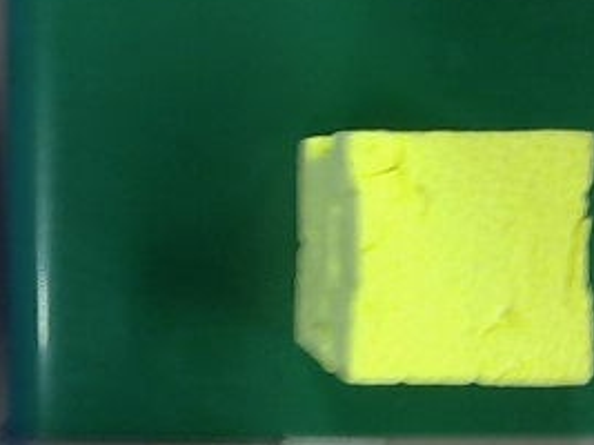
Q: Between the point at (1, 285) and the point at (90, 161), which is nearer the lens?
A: point at (90, 161)
